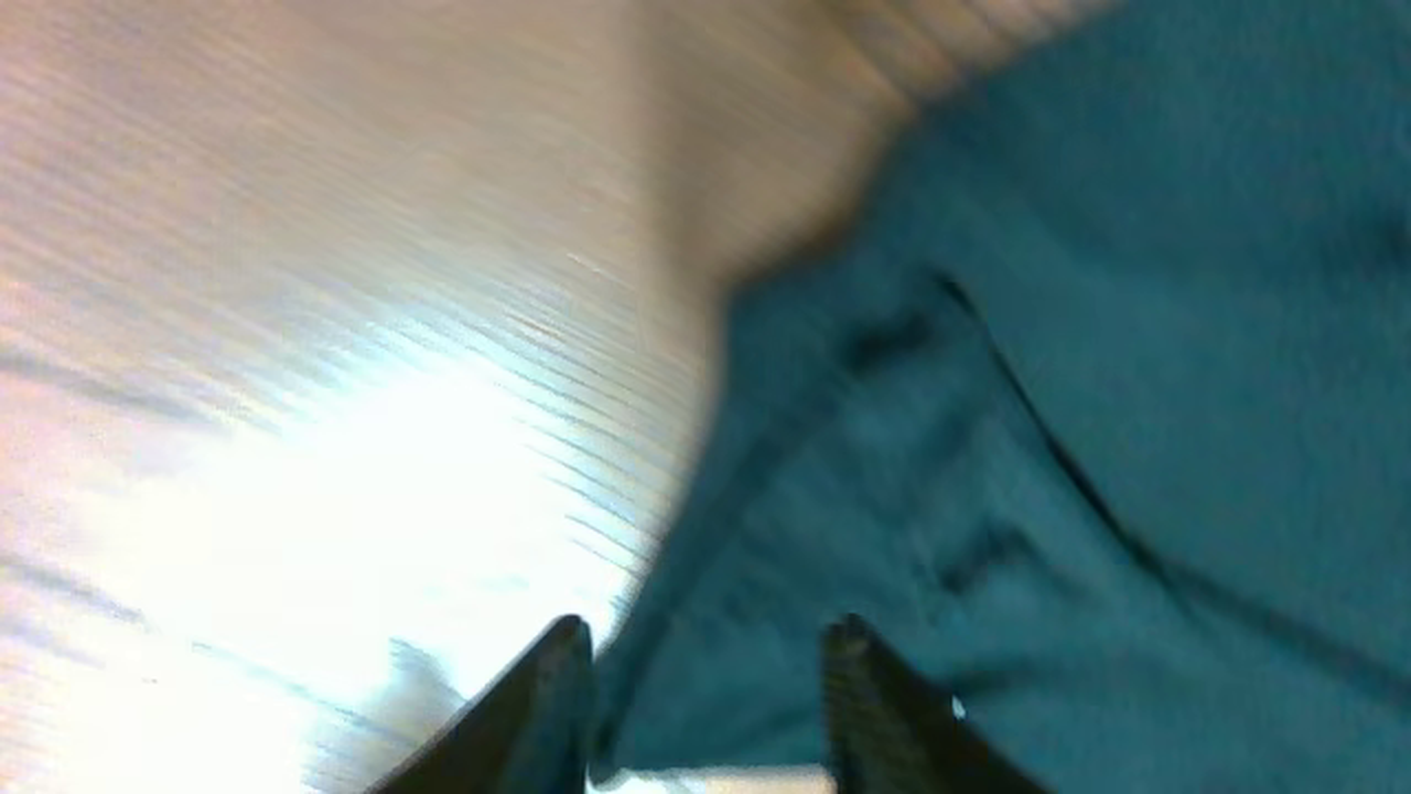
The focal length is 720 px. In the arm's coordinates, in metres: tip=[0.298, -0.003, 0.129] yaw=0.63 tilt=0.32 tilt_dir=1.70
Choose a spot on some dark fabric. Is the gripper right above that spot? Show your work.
Dark fabric: pixel (1054, 462)
Where the gripper would land: (637, 426)
Gap right in the picture ≈ 0.149 m
Gap up in the picture ≈ -0.015 m
Picture right, in the arm's axes = (cos(yaw), sin(yaw)) = (cos(0.63), sin(0.63)) = (0.808, 0.589)
Picture up, in the arm's axes = (-sin(yaw), cos(yaw)) = (-0.589, 0.808)
Move = gap right · picture right + gap up · picture up = 0.149 · (0.808, 0.589) + (-0.015) · (-0.589, 0.808) = (0.129, 0.076) m
Target = tip + move = (0.298, -0.003) + (0.129, 0.076) = (0.427, 0.073) m
Distance to move = √(0.129² + 0.076²) = 0.150 m
Lined up (within 0.02 m)? 0.150 ≥ 0.02, so no
